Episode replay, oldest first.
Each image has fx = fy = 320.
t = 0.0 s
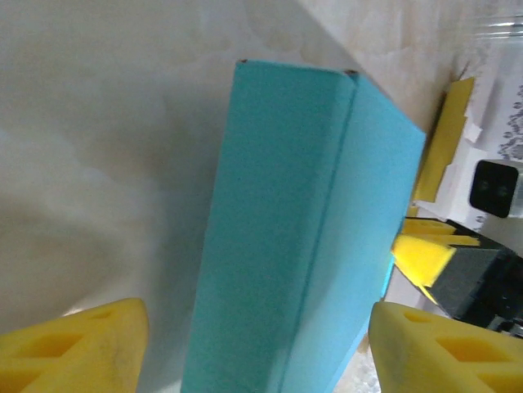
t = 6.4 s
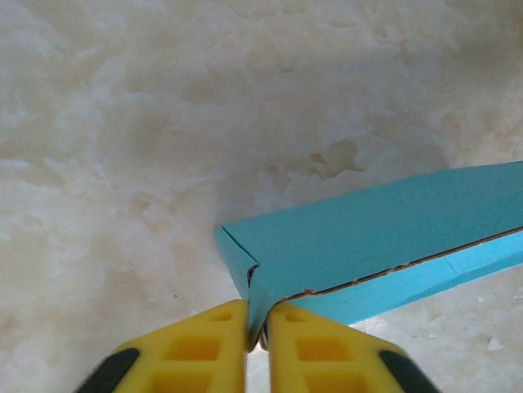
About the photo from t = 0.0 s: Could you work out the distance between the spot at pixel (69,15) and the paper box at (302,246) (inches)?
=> The Euclidean distance from the spot at pixel (69,15) to the paper box at (302,246) measures 3.0 inches.
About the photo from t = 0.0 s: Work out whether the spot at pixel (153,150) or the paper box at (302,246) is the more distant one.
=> Comparing the paper box at (302,246) and the spot at pixel (153,150), the more distant object is the spot at pixel (153,150).
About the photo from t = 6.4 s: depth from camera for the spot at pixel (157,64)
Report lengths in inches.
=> From where the picture was taken, the spot at pixel (157,64) is about 8.8 inches away.
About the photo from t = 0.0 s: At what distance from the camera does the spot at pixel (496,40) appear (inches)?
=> The distance between the lens and the spot at pixel (496,40) is 20.0 inches.
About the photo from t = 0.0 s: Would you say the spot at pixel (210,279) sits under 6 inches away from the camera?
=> yes
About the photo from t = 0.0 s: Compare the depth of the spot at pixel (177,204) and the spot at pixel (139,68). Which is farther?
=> Of the spot at pixel (177,204) and the spot at pixel (139,68), the more distant from the viewpoint is the spot at pixel (177,204).
